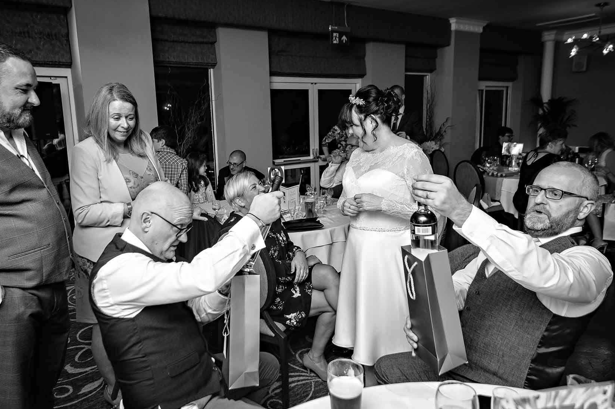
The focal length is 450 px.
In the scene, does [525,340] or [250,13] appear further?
[250,13]

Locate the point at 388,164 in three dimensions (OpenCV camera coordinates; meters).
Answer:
(0.44, -0.22, 2.47)

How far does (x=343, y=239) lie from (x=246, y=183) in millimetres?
1091

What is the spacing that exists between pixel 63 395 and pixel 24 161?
152cm

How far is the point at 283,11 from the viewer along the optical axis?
586 cm

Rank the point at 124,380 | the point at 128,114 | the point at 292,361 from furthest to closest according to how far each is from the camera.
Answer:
the point at 292,361 → the point at 128,114 → the point at 124,380

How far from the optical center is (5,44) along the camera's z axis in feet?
5.46

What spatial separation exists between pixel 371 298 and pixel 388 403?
1390 mm

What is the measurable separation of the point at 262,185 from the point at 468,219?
107 centimetres

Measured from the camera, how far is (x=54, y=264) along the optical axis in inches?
69.0

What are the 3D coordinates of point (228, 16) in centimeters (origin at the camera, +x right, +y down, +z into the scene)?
(-94, -223, 536)

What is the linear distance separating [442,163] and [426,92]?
244 cm

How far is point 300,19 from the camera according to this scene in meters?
6.06

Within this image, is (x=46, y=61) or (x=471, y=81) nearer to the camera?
(x=46, y=61)

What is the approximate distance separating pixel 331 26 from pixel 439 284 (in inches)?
223

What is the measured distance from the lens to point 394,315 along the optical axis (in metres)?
2.51

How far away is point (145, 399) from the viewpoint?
1.33 meters

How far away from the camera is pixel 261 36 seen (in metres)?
5.82

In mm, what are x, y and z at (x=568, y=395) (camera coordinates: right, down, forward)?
(431, 317, 762)

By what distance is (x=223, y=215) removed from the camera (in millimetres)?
3449

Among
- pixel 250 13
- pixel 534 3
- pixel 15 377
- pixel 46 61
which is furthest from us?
pixel 534 3

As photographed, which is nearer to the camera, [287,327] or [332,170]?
[287,327]

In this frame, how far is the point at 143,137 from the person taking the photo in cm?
245
